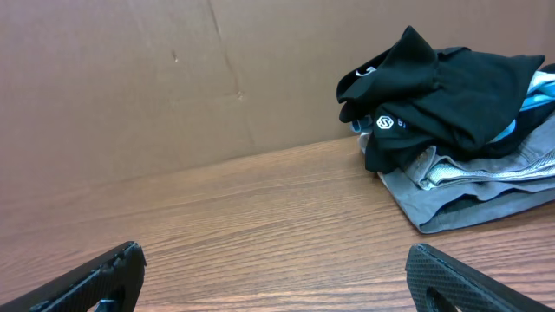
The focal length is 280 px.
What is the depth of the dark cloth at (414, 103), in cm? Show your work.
Real size ≈ 22.4 cm
Endpoints: (337, 87), (508, 124)
Apparent size = sqrt((508 - 337)^2 + (124 - 87)^2) = 175 px
Distance from the camera = focal length * real size / apparent size = 280 * 22.4 / 175 = 35.8 cm
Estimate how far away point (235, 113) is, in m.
0.619
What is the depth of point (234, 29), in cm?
53.9
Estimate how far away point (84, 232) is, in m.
0.519
